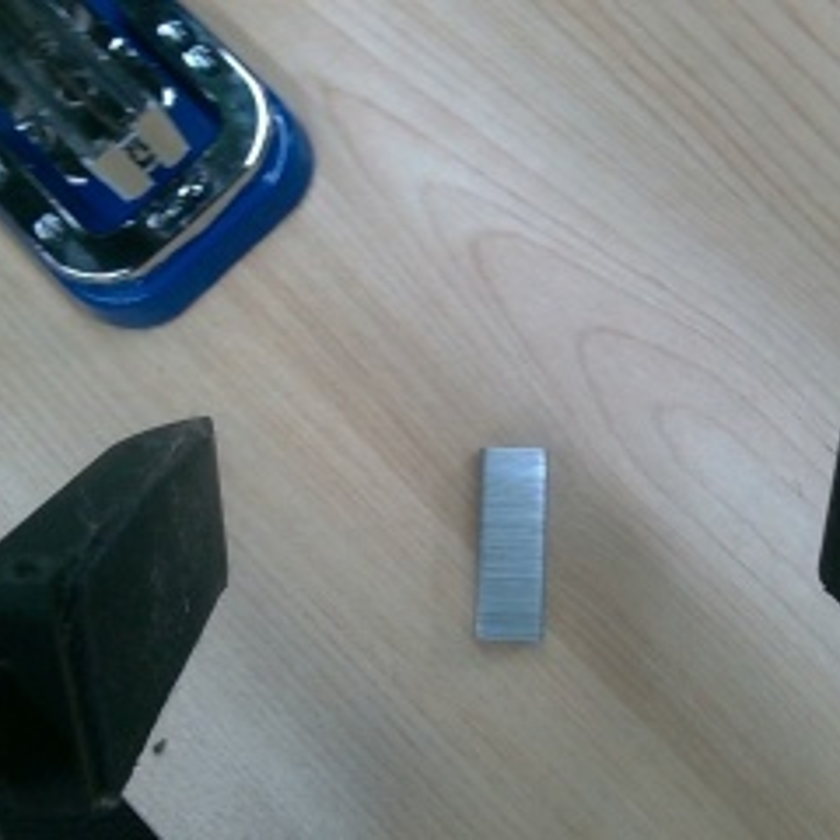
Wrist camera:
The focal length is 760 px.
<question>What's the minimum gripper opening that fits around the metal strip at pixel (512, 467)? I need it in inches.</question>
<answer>0.5 inches</answer>
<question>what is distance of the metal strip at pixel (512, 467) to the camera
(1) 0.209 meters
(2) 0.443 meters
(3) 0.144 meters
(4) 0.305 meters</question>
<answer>(3) 0.144 meters</answer>
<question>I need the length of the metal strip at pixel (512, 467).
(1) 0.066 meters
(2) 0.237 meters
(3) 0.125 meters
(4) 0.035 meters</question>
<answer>(4) 0.035 meters</answer>
